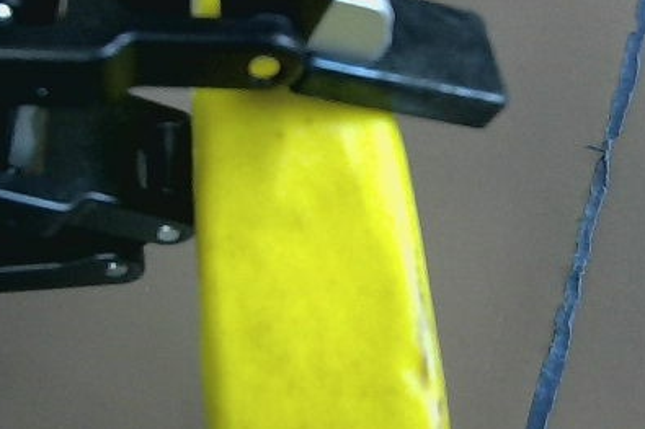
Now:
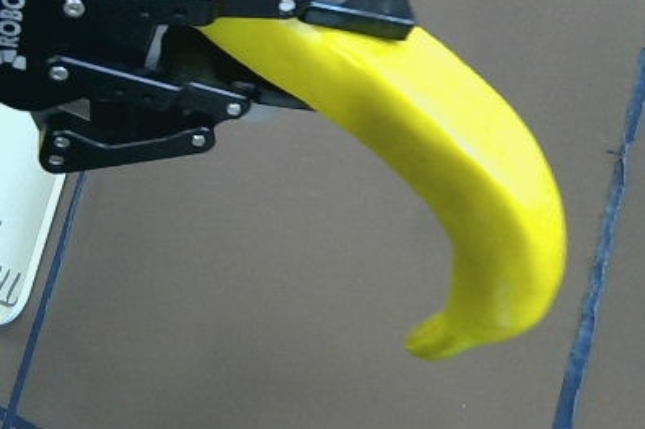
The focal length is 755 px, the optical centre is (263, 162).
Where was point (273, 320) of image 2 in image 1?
hidden
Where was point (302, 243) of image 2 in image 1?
hidden
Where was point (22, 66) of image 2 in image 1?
moved
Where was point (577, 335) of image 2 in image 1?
[549, 352]
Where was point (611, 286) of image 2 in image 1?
[588, 298]
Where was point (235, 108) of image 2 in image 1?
moved
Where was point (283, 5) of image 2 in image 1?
moved
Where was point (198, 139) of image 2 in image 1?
moved
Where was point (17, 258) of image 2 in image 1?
out of view
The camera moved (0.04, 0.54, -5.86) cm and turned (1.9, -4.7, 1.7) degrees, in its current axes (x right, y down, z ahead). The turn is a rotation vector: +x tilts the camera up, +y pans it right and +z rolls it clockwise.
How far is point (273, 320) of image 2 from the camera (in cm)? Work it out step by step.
In image 1: hidden, so can't triangulate
Depth by eye ≈ 50.6 cm
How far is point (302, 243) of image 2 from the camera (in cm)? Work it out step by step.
In image 1: hidden, so can't triangulate
Depth by eye ≈ 50.7 cm
